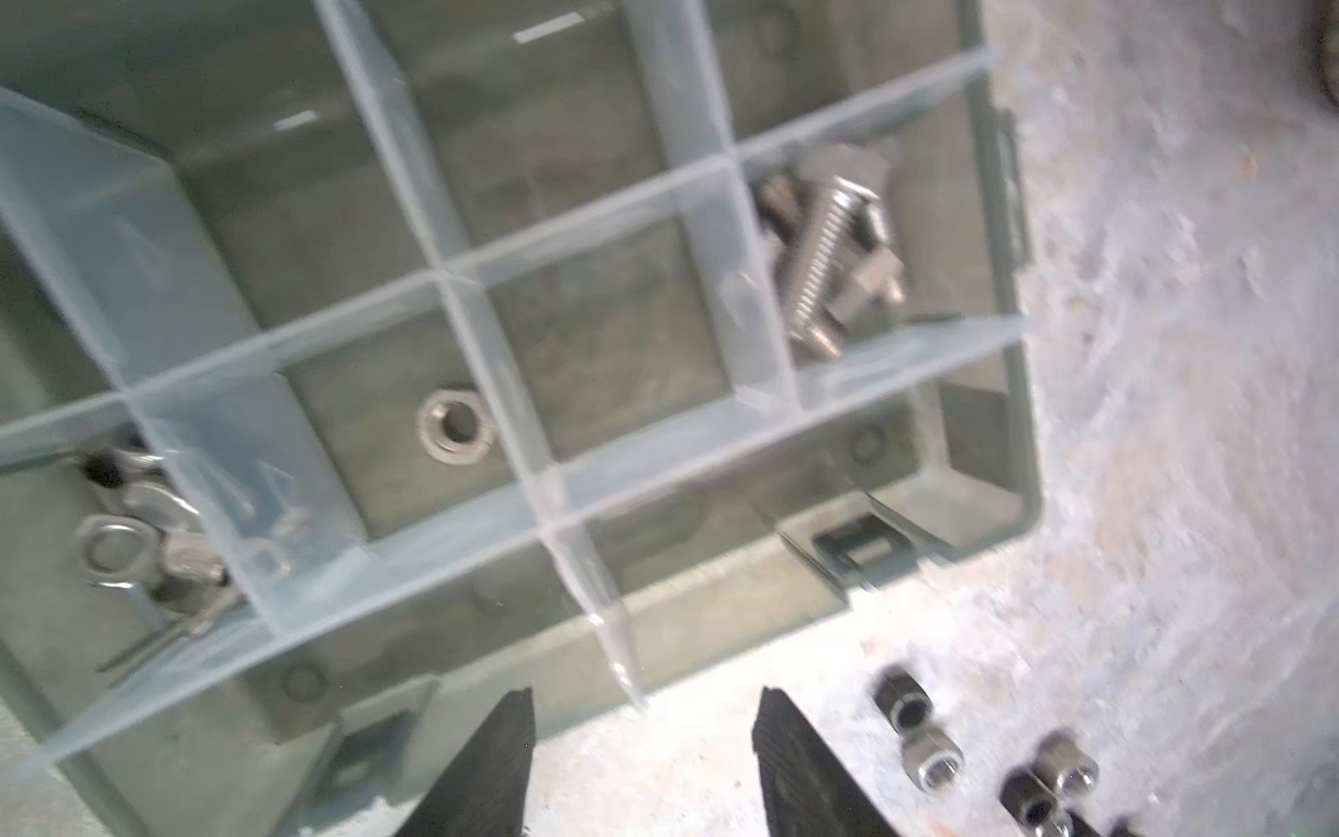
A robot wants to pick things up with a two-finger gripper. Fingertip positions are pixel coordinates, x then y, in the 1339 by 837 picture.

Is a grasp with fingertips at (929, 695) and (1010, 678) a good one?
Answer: No

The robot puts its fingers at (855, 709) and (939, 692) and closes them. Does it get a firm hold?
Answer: Yes

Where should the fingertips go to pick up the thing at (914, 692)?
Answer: [[865, 731], [932, 665]]

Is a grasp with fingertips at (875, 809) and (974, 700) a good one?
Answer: Yes

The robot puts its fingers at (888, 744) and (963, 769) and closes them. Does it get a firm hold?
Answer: Yes

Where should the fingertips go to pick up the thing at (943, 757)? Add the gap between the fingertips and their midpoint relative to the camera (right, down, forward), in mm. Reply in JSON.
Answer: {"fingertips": [[874, 792], [982, 726]], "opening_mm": 63, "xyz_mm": [141, 147, 234]}

